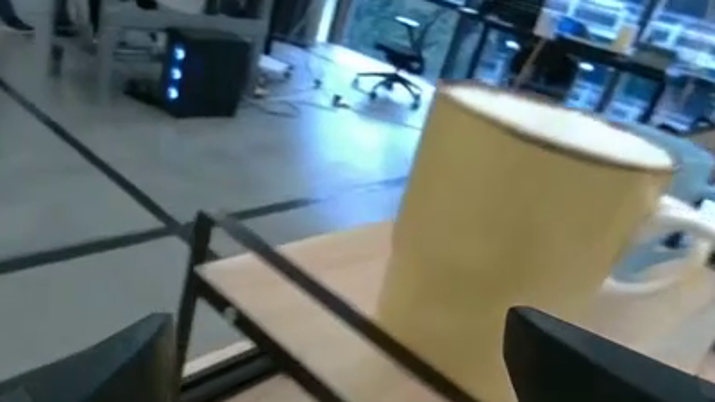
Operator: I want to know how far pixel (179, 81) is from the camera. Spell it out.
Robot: eleven feet
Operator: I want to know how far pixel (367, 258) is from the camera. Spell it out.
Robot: one foot
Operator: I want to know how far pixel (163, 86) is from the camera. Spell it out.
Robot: eleven feet
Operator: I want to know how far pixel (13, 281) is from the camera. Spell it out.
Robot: six feet
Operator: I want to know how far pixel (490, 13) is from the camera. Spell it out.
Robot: sixteen feet
